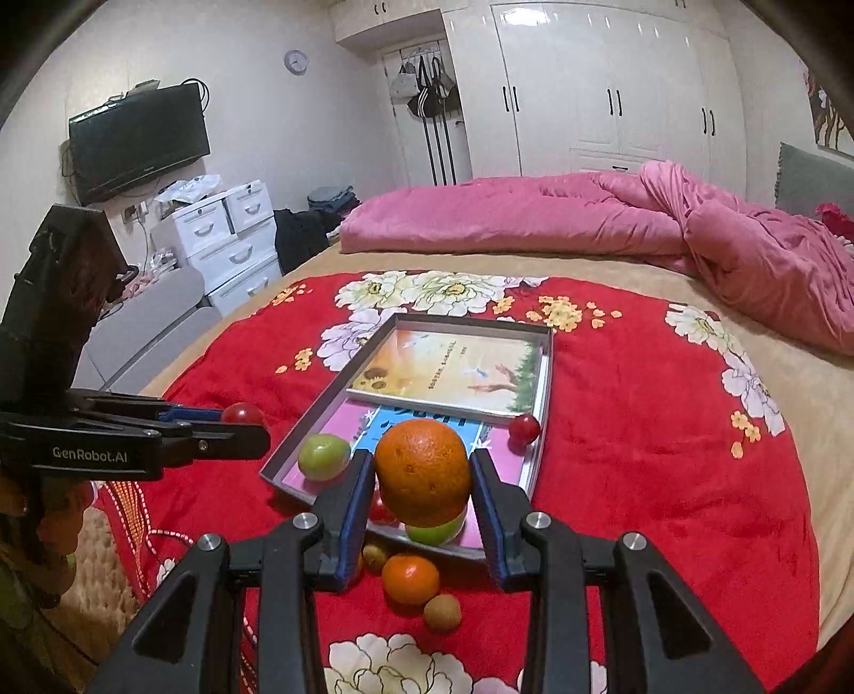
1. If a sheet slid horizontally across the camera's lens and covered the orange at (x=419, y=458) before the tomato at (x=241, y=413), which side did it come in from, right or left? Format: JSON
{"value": "right"}
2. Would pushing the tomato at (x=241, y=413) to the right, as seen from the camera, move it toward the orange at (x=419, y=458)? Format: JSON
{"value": "yes"}
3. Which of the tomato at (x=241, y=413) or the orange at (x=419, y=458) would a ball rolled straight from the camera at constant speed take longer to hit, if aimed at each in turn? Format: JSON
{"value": "the tomato"}
